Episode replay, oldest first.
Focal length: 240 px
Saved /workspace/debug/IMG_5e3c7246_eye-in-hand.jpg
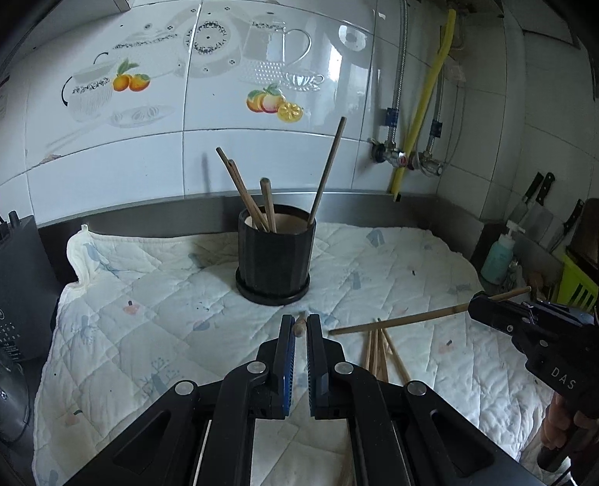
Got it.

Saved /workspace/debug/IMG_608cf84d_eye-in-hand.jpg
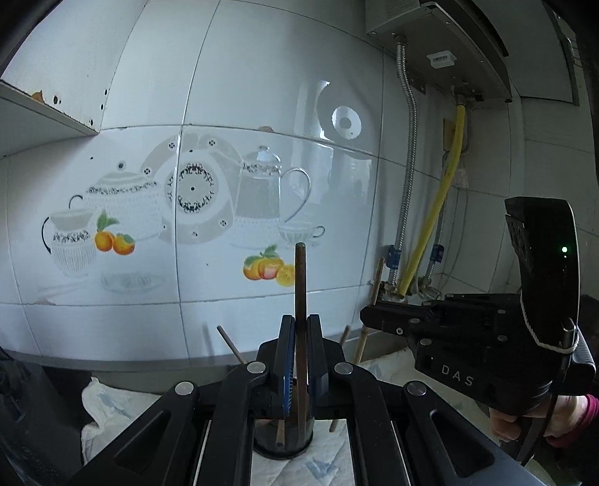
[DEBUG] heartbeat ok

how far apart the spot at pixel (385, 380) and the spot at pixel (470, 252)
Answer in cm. 40.4 cm
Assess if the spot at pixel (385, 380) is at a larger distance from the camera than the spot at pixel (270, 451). yep
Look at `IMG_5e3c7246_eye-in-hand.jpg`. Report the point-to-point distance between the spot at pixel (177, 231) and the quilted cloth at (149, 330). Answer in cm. 17.4 cm
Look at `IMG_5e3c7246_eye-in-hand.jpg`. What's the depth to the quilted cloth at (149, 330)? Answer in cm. 24.2 cm
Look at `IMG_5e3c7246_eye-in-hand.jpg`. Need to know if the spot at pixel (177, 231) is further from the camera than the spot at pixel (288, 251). yep
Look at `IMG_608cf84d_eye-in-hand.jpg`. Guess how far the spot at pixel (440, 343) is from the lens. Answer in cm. 10.7 cm
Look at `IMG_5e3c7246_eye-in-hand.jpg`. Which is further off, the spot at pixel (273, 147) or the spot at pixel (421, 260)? the spot at pixel (421, 260)
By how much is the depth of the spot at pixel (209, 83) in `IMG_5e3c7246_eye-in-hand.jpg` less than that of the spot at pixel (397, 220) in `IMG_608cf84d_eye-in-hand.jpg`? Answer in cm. 17.5 cm
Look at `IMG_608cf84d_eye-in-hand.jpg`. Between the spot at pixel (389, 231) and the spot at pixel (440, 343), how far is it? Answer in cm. 37.7 cm
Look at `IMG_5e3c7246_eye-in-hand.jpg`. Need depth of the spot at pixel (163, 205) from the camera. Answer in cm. 32.8 cm
